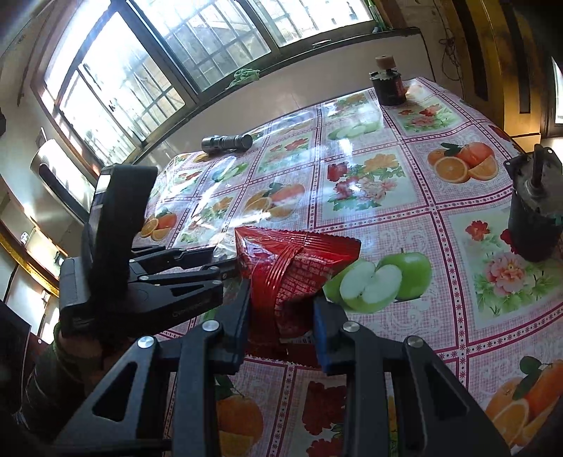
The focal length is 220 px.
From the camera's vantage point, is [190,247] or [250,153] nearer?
[190,247]

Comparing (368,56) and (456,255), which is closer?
(456,255)

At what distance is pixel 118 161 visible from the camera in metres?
1.60

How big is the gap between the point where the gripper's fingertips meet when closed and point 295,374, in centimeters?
6.7

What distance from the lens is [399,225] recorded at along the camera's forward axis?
16.6cm

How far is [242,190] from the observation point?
0.34 metres

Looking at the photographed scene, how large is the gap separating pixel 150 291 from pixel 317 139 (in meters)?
0.32

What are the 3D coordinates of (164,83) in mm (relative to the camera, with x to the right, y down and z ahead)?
(-813, -1054, 1112)

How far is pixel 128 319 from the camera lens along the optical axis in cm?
9.3

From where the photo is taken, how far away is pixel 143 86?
3.616 feet

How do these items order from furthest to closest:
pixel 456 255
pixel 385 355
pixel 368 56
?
pixel 368 56
pixel 456 255
pixel 385 355

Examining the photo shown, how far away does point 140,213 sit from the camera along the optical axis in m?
0.10

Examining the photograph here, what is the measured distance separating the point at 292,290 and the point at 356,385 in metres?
0.06

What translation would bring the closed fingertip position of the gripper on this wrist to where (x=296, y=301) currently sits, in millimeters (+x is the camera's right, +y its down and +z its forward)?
(7, -3, -30)

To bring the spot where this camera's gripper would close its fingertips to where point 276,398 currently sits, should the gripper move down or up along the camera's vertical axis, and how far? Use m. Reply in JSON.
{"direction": "down", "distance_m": 0.084}

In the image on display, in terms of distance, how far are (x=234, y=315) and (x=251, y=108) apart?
1186mm

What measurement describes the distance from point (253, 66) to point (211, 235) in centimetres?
114.1

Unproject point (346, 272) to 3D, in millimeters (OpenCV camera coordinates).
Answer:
(54, 32, 166)

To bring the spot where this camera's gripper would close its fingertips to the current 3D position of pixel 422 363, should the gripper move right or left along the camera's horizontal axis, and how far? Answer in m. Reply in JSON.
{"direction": "right", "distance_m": 0.047}

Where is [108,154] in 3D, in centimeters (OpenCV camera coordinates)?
(-167.8, -76.0, 153.2)

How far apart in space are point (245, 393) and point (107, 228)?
15.2 cm

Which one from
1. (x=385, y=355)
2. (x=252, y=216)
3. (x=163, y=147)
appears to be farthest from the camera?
(x=163, y=147)

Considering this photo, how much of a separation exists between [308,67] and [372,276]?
1.07 meters

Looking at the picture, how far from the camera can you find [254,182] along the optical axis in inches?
13.04

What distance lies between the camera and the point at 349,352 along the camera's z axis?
0.221ft

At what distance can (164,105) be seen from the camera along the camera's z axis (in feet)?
4.11

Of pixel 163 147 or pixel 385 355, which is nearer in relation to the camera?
pixel 385 355
